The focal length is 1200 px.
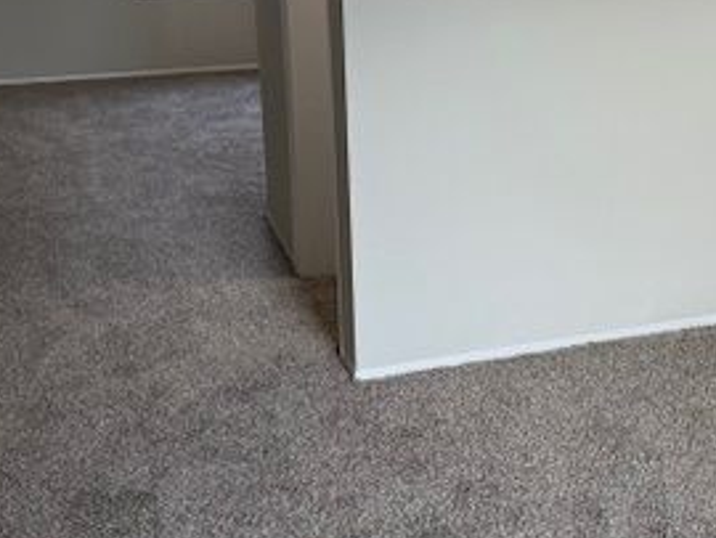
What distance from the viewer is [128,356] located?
3.34 m

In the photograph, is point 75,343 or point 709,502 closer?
point 709,502

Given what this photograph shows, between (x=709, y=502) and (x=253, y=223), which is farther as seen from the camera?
(x=253, y=223)

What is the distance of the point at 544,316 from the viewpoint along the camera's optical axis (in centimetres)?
320

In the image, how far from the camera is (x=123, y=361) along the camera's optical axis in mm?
3310

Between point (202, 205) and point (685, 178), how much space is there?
212cm

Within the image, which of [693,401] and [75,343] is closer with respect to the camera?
[693,401]

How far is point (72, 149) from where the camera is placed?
18.5ft

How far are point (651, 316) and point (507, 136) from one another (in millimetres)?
695

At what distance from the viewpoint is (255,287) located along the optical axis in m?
3.80

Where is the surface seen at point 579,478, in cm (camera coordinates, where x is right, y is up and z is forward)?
(47, -45, 258)

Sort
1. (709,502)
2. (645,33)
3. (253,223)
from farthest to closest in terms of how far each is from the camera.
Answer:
(253,223), (645,33), (709,502)

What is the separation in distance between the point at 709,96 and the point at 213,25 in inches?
189

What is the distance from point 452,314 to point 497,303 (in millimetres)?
125

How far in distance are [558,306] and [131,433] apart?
3.68 ft

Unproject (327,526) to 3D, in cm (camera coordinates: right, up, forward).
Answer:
(-5, -51, 248)

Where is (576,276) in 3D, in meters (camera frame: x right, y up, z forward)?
(0.58, -0.02, 3.18)

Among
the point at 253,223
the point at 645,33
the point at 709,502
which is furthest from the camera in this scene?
the point at 253,223

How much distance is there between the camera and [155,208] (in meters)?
4.69

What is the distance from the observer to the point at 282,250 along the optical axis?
4105 mm

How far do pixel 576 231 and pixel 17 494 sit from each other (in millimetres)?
1468

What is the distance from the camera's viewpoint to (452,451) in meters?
2.73

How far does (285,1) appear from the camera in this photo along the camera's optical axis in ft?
11.7
